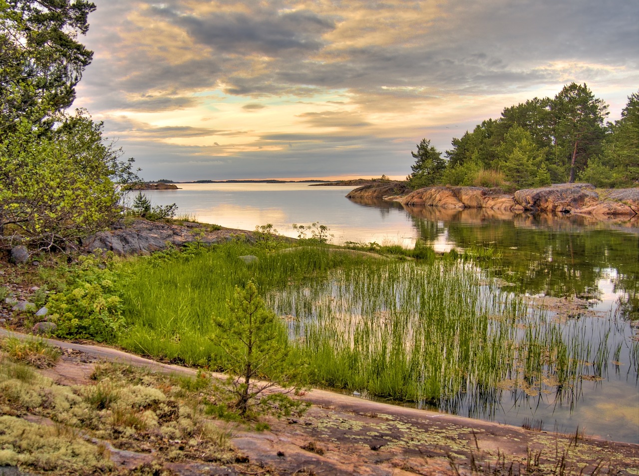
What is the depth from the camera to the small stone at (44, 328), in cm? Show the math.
Edges: (32, 328), (56, 328)
Physical size parallel to the image plane ≈ 39.2 cm
Apparent size = 56 − 32 = 24 px
Focal length ≈ 420 px
Distance = focal length × physical size ÷ apparent size = 420 × 39.2 ÷ 24 = 686.0 cm
